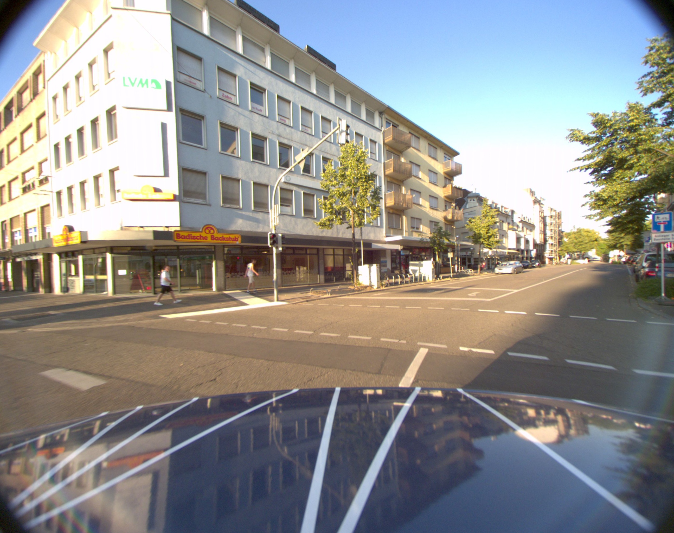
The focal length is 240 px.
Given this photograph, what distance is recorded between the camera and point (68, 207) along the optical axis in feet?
48.7

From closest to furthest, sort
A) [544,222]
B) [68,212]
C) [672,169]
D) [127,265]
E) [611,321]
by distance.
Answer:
[611,321] → [672,169] → [127,265] → [68,212] → [544,222]

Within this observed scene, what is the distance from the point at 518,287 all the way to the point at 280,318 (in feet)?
45.8

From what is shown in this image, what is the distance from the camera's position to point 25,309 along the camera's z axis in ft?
35.1

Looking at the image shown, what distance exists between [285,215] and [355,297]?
7.56 metres

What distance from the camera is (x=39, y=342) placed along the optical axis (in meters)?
6.03

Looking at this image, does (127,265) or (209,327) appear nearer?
(209,327)

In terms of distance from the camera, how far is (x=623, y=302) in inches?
351

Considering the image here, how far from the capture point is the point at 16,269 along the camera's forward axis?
67.7 feet

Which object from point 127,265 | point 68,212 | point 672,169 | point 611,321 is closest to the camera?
point 611,321

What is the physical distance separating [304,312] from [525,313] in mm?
7328

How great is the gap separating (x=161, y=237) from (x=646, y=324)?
1649cm

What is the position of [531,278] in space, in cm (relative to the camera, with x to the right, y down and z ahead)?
(1529, 98, 1853)

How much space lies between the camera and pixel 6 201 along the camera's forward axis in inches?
861

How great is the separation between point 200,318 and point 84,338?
9.13 feet

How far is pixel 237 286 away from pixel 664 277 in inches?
805

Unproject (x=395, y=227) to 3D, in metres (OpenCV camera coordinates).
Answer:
(5.82, -3.94, 23.82)

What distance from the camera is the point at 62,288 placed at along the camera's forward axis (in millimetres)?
15759

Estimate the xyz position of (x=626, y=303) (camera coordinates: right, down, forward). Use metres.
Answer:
(10.91, 1.38, 8.86)

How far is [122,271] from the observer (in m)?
13.1

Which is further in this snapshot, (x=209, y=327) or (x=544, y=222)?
(x=544, y=222)

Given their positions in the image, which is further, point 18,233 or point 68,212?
point 18,233

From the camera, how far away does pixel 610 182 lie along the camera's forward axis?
400 inches
